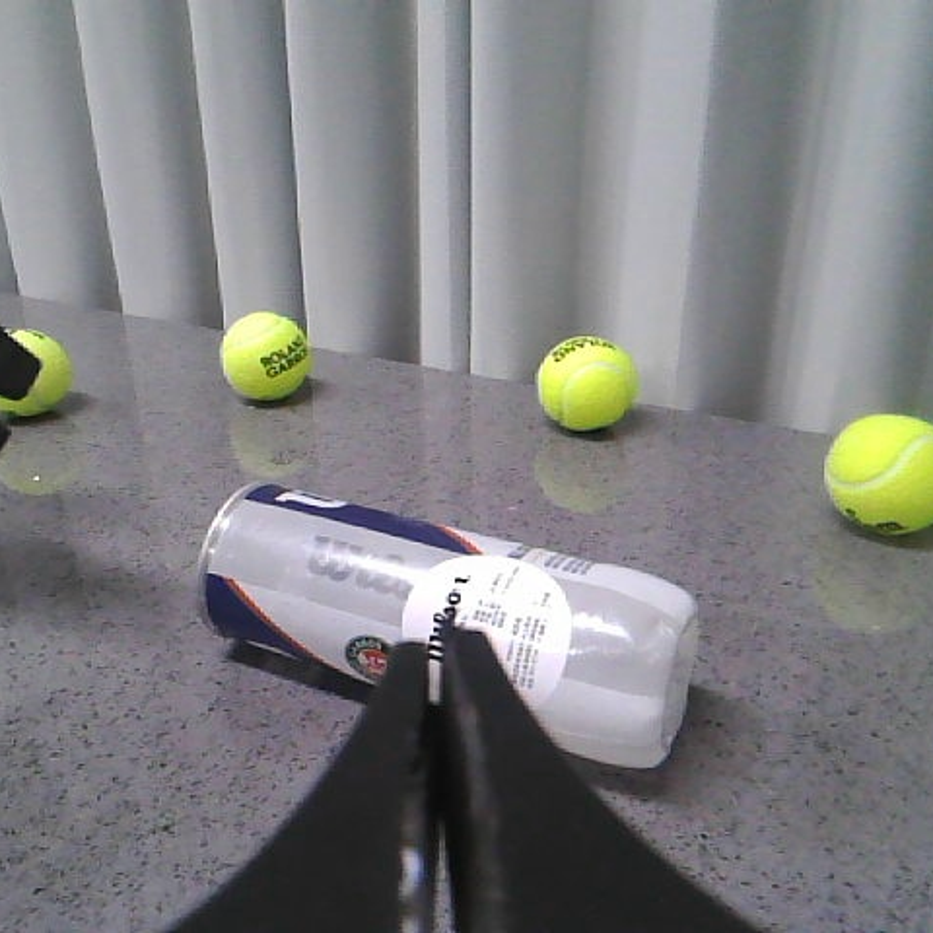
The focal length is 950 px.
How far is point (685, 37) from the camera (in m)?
0.626
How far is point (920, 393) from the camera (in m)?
0.669
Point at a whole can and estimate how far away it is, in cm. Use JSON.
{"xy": [327, 582], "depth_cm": 40.2}
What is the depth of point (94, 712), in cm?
42.2
